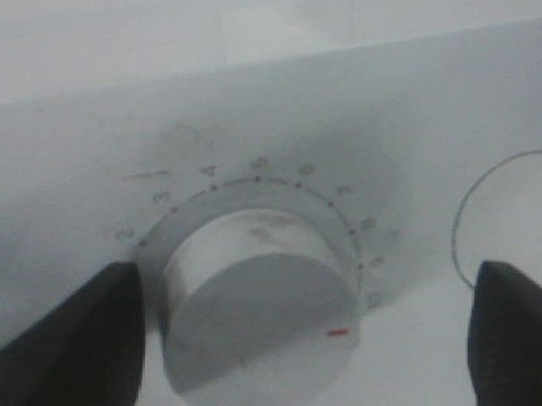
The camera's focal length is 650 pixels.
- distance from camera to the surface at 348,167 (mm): 130
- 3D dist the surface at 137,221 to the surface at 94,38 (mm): 58
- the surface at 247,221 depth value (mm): 124
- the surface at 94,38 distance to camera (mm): 158
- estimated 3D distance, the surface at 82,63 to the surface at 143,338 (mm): 56
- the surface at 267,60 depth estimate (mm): 119
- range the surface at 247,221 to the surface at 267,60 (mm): 30
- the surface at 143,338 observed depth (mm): 131
